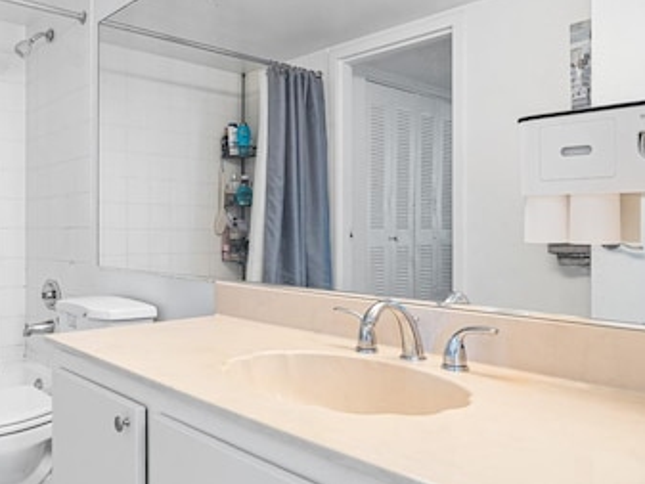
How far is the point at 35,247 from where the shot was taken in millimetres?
2700

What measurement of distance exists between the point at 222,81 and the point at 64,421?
1.10 metres

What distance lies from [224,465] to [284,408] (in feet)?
0.45

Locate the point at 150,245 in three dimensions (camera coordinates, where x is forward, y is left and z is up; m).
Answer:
(2.05, 0.64, -0.01)

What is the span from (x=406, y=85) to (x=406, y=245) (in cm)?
36

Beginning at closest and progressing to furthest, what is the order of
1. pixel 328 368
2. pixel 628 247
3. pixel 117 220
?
pixel 628 247 → pixel 328 368 → pixel 117 220

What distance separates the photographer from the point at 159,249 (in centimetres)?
202

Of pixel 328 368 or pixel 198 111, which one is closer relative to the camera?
pixel 328 368

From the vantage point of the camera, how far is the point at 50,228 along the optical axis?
2.58 m

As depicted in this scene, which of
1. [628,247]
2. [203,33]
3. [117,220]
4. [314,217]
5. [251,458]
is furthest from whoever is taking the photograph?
[117,220]

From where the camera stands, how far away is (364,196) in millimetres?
1416

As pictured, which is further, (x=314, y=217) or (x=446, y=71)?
(x=314, y=217)

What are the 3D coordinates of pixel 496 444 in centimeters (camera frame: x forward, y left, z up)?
(77, -21, -25)

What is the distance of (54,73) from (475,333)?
2.28m

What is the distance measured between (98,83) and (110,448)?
1.64 metres

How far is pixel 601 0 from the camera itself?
1.07 m

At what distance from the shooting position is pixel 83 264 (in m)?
2.34

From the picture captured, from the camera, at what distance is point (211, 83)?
1829 mm

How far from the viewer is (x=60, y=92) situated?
8.17ft

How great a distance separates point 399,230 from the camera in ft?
4.45

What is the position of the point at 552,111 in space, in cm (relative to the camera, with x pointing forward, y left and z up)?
(112, -40, 23)

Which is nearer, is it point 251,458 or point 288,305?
point 251,458

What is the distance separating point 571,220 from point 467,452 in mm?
538
